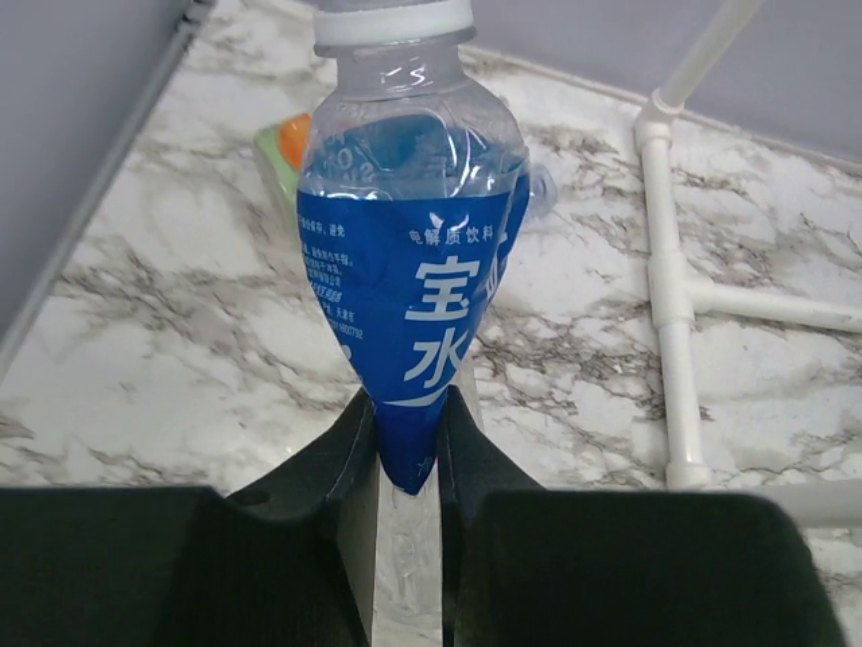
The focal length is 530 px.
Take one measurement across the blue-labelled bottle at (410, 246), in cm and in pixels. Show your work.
Physical size: about 4.5 cm
Opposite edges: (302, 246), (511, 246)
Apparent size = 511 - 302 = 209 px
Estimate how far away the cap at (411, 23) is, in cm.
10.0
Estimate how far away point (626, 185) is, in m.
0.528
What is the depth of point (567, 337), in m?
0.460
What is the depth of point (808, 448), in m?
0.456
